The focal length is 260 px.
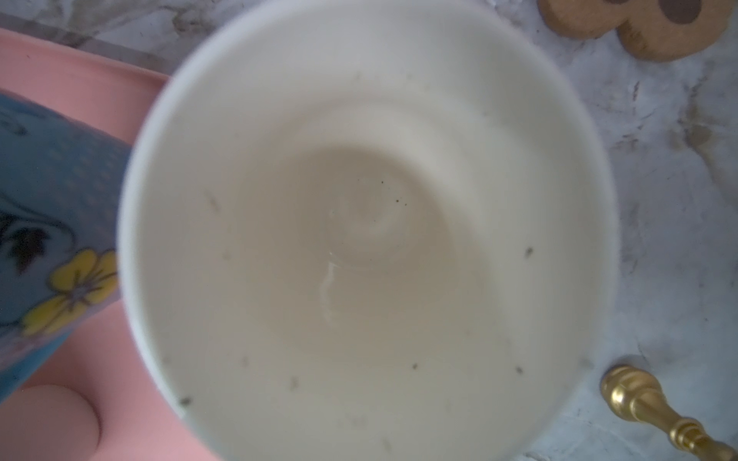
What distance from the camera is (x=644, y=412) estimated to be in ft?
0.455

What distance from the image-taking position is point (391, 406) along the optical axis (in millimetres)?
64

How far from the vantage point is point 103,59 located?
0.128m

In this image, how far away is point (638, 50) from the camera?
0.133 m

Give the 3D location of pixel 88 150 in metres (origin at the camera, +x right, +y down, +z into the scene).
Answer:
(-0.085, -0.023, 0.080)

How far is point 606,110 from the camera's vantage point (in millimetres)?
139

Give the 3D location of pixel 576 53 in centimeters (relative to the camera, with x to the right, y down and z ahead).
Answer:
(11.2, -8.6, 13.6)

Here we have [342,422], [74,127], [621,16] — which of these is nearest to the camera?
[342,422]

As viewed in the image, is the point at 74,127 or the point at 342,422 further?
the point at 74,127

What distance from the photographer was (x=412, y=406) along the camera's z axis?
0.204 feet

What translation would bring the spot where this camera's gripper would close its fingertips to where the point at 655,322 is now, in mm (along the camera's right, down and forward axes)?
(174, 2, 59)

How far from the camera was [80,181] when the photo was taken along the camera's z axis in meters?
0.073

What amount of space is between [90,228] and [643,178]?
0.800 ft

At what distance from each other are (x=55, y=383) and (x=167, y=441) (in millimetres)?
74

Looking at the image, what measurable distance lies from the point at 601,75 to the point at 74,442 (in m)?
0.343

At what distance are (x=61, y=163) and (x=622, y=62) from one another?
0.237m

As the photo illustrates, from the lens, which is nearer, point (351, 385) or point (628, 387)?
point (351, 385)

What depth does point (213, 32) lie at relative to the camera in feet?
0.445

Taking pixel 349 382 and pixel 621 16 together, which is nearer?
pixel 349 382

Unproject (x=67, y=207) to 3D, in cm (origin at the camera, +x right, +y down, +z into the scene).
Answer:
(-7.8, -0.5, 6.8)

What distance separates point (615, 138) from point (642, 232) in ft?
0.173

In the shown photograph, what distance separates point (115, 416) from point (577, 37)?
331 mm

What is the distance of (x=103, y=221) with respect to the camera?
78mm

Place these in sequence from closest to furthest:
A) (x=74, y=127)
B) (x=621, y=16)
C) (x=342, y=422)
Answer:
(x=342, y=422)
(x=74, y=127)
(x=621, y=16)

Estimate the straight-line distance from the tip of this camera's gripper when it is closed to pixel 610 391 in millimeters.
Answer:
161

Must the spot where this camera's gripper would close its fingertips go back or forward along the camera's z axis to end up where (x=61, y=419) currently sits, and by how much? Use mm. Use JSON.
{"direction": "forward", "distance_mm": 49}

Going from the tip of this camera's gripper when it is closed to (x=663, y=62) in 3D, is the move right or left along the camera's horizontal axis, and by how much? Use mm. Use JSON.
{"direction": "right", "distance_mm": 159}
